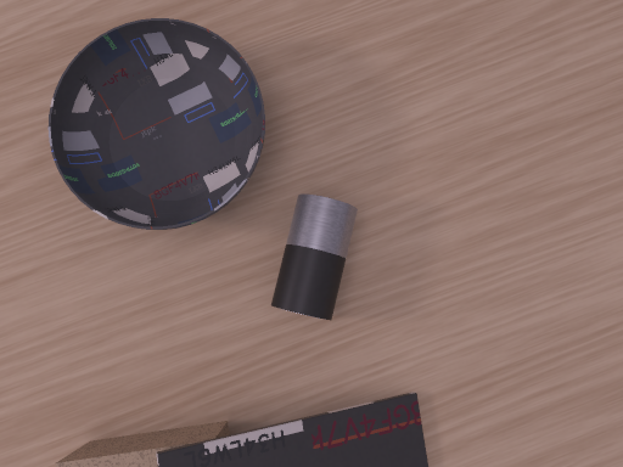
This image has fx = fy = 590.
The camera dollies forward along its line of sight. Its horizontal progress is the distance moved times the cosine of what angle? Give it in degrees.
84
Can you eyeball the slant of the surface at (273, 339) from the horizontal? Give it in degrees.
0
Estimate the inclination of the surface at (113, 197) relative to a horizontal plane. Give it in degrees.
49
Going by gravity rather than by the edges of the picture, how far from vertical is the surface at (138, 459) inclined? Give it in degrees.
89
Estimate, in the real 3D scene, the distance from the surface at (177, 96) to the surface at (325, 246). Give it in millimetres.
122
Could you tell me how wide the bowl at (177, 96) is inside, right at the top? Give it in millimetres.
107
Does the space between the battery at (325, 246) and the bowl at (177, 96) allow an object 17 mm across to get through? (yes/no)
Yes.
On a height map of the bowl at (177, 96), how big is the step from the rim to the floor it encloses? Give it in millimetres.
32
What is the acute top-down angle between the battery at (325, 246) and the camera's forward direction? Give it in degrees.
16
